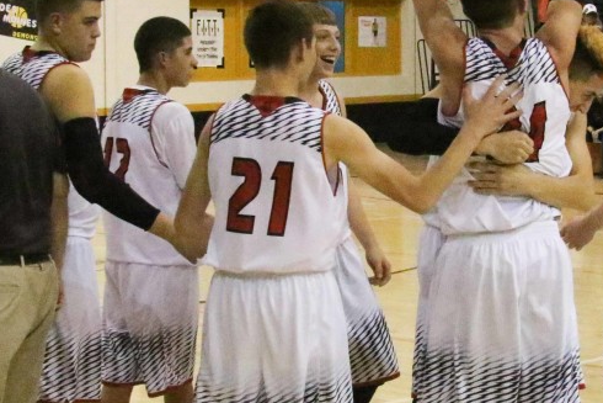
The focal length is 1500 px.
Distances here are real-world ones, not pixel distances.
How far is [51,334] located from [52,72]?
3.29ft

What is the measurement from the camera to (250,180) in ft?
14.3

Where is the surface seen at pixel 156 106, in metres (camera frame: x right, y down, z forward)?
(-0.54, -0.35, 5.57)

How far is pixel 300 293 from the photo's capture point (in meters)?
4.40

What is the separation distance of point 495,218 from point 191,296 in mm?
1588

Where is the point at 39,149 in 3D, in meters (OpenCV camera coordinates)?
(-0.80, -0.16, 4.58)

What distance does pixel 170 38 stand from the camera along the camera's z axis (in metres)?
5.65

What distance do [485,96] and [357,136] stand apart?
0.39 metres

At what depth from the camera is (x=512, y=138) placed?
175 inches

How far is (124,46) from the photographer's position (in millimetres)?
20525

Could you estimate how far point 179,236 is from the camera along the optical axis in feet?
15.2

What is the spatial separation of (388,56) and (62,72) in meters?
19.7

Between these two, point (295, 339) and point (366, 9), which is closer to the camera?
point (295, 339)

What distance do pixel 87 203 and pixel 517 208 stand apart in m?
1.85

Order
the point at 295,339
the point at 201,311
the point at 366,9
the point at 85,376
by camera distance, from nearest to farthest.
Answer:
1. the point at 295,339
2. the point at 85,376
3. the point at 201,311
4. the point at 366,9

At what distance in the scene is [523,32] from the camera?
468 centimetres

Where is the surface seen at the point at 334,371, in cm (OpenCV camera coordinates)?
(10, 50, 445)

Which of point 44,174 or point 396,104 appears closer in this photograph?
point 44,174

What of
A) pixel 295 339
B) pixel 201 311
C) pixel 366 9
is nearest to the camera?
pixel 295 339

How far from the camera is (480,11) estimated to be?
4.59 m

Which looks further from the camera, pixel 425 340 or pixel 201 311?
pixel 201 311

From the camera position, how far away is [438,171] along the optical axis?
4.31 metres

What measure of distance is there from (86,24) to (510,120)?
5.08 feet
